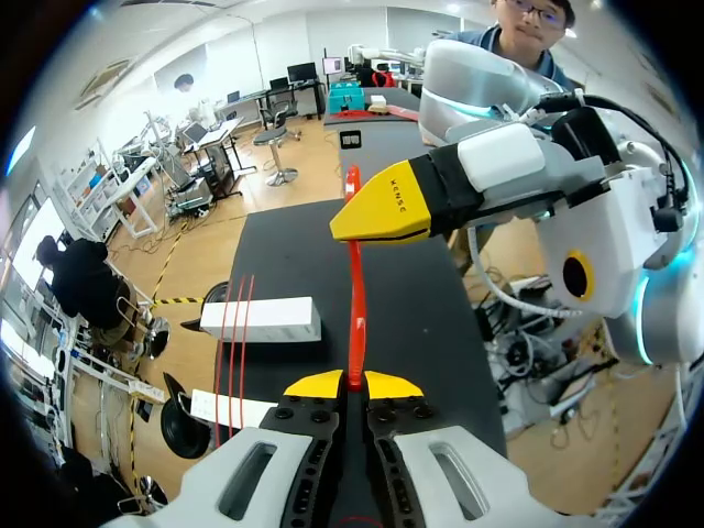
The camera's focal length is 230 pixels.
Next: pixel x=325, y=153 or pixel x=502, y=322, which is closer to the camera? pixel x=502, y=322
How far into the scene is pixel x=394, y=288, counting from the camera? around 24.1 inches
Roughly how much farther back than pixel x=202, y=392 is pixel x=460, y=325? around 7.3 inches
